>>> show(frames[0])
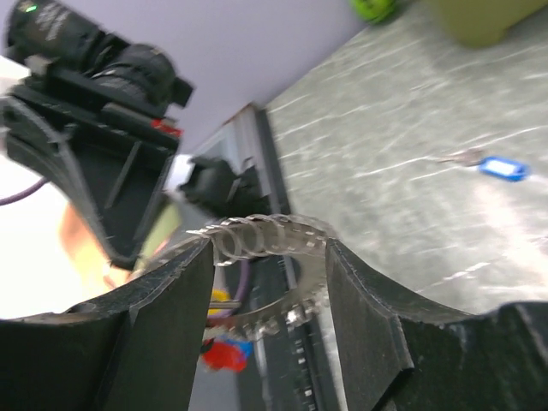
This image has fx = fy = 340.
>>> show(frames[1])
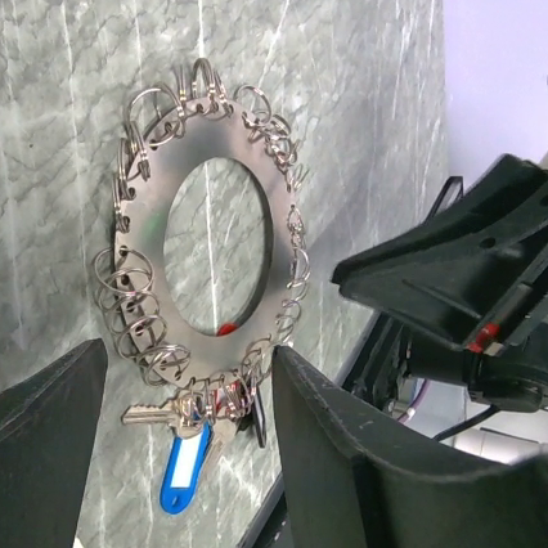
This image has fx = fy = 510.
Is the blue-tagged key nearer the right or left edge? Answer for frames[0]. right
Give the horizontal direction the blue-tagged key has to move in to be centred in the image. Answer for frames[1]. right
